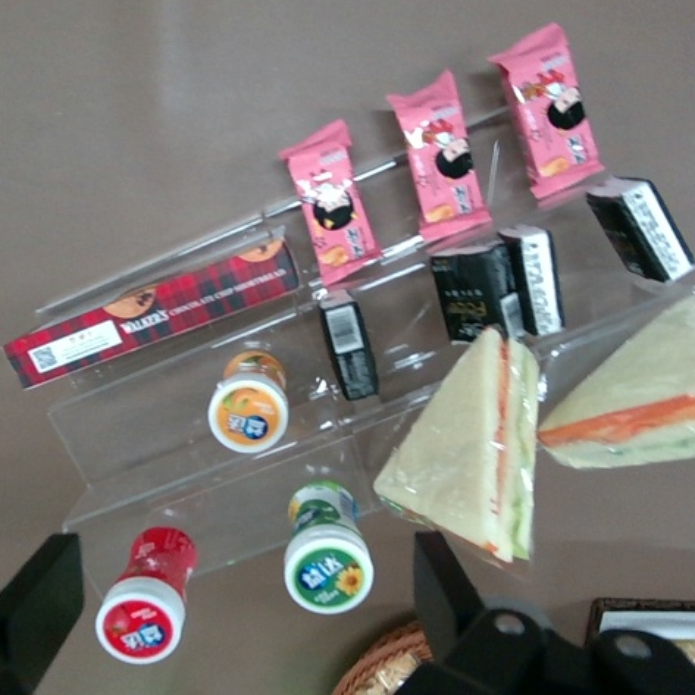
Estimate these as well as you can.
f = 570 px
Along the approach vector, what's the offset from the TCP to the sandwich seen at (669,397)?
18.1 cm
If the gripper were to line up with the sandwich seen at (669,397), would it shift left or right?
Right
